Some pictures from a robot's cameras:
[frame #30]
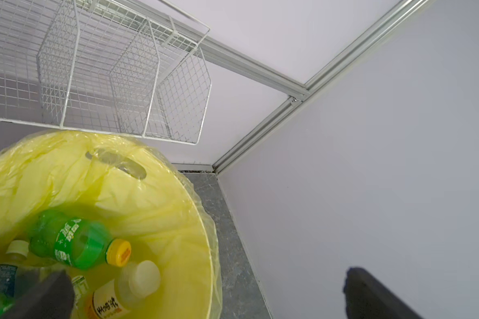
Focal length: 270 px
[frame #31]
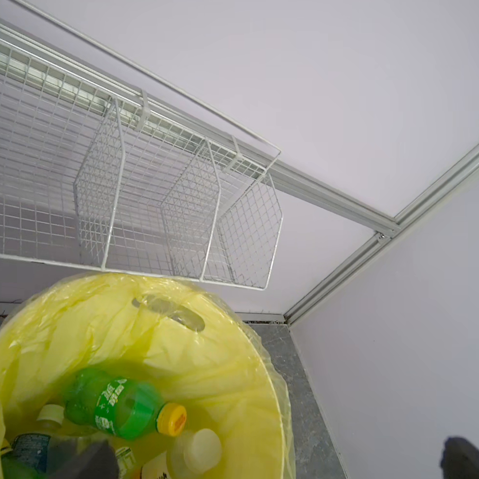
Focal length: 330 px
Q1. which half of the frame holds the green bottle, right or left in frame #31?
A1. Left

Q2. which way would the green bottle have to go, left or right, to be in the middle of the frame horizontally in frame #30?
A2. Right

